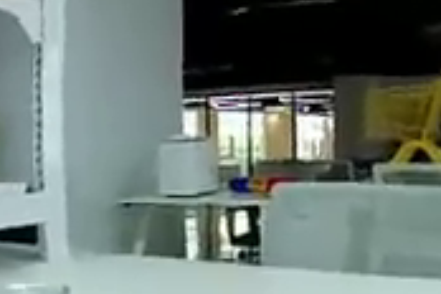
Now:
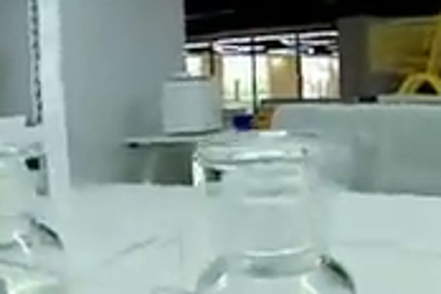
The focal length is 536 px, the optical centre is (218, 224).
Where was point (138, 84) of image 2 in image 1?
[134, 140]
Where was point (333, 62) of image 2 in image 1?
[328, 120]
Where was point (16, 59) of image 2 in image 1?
[18, 123]
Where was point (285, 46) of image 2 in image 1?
[281, 104]
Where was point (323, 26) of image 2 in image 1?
[318, 85]
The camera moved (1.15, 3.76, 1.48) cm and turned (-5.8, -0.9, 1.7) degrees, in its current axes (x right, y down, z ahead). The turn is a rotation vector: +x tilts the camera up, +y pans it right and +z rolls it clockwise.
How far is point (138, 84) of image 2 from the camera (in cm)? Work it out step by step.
In image 1: (134, 140)
Lens distortion: small
Without the rotation = (134, 140) rotated by (5.8, 0.9, -1.7) degrees = (138, 86)
Parallax in y = 86 - 84 = 2 px, too small to triangulate
Depth by eye: about 320.4 cm
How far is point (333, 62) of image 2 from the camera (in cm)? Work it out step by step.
In image 1: (328, 120)
Lens distortion: too large to triangulate
Depth by eye: about 495.0 cm
